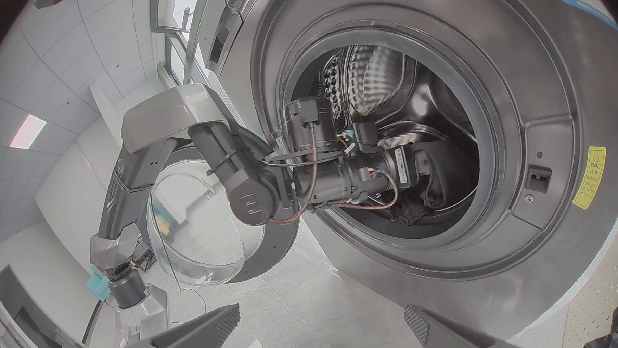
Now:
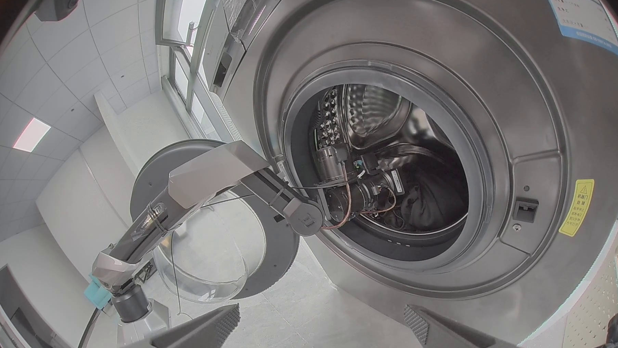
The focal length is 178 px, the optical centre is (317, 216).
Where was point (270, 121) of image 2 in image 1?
[268, 94]
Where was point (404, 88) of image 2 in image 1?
[410, 47]
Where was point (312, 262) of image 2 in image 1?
[312, 246]
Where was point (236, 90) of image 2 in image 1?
[233, 64]
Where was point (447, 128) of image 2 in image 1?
[456, 89]
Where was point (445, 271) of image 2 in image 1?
[452, 249]
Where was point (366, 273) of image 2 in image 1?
[368, 253]
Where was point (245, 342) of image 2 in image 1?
[245, 327]
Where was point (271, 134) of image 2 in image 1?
[270, 107]
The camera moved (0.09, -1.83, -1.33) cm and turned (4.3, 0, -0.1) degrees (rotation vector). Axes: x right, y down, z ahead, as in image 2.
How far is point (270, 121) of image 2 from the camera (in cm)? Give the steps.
In image 1: (268, 94)
Lens distortion: too large to triangulate
Depth by eye: about 28.1 cm
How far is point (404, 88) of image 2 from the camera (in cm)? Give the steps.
In image 1: (410, 47)
Lens distortion: too large to triangulate
Depth by eye: about 11.6 cm
